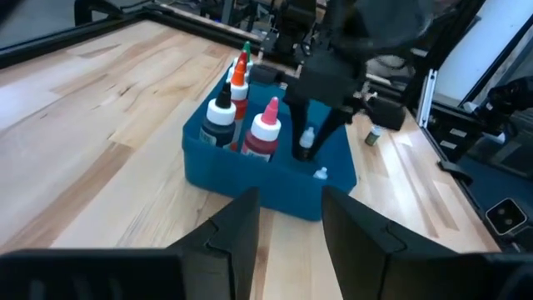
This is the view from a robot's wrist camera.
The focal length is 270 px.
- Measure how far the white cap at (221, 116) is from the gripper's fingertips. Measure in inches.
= 6.6
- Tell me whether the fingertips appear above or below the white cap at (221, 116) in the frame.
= below
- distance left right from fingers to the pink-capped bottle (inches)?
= left: 0.7
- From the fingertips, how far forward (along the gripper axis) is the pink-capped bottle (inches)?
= 6.1
